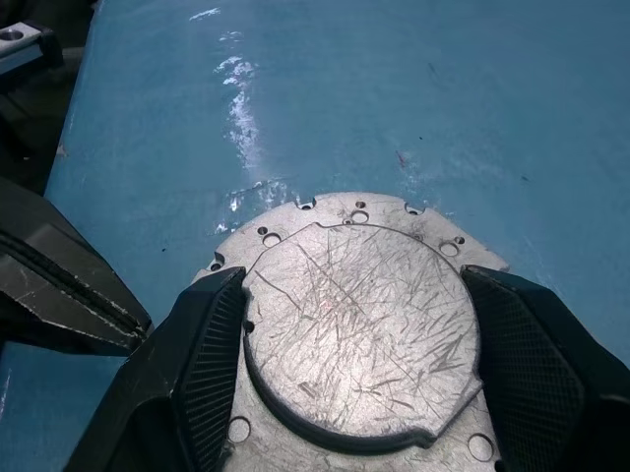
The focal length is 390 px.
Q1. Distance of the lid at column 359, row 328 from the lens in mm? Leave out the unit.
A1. 88

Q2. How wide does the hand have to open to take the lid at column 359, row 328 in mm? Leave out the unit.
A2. 51

